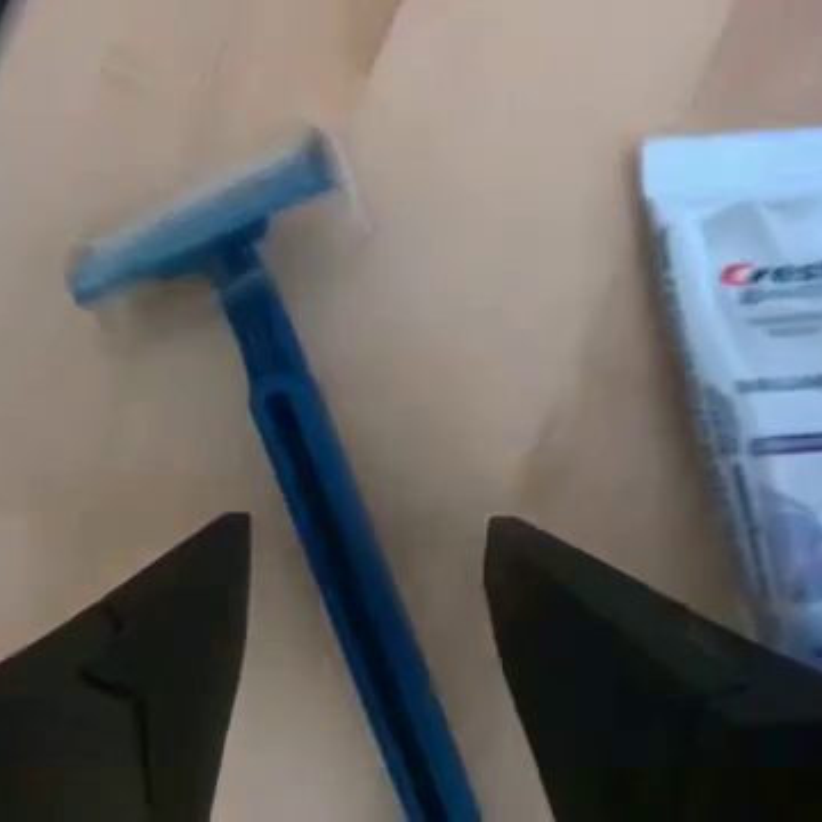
1. Measure the gap from the fingertips to the toothpaste tube at [772, 202]. Report lengths in centimeters. Format: JSON
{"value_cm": 7}
2. Measure the gap from the fingertips to the blue razor at [199, 238]. Report lengths in centimeters. Format: JSON
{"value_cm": 5}
